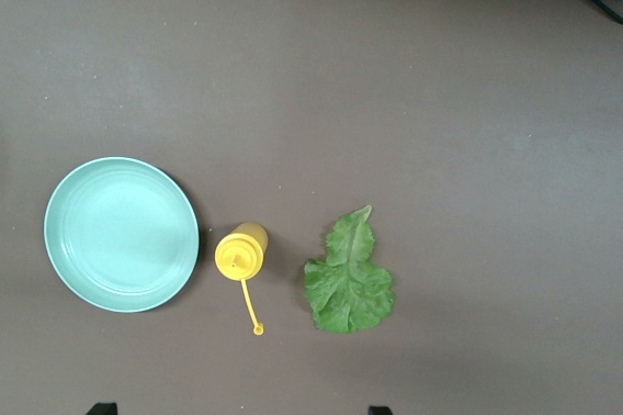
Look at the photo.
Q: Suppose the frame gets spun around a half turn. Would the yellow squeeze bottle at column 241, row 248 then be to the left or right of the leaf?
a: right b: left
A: a
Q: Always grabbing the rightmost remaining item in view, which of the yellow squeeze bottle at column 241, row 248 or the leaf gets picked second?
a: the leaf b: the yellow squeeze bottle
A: b
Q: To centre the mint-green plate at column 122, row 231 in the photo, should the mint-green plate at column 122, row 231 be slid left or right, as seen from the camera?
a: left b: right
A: b
